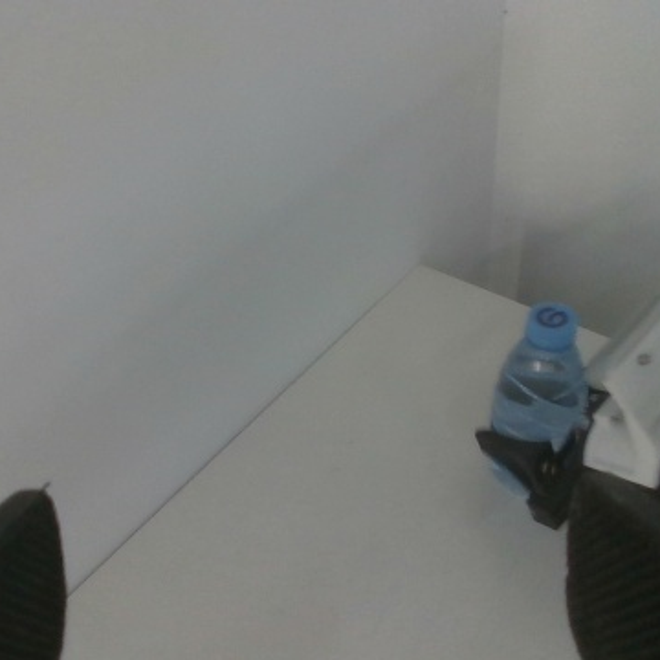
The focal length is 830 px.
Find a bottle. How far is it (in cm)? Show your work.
Location: (541, 391)
Edges: (529, 441), (567, 307)
Size in pixels = sqrt((567 - 529)**2 + (441 - 307)**2) = 139 px
Real size ~ 9.5 cm
Distance = focal length * real size / size in pixels = 830 * 9.5 / 139 = 56.7 cm
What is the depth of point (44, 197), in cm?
47.0
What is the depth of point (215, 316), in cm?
63.6
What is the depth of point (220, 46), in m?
0.529
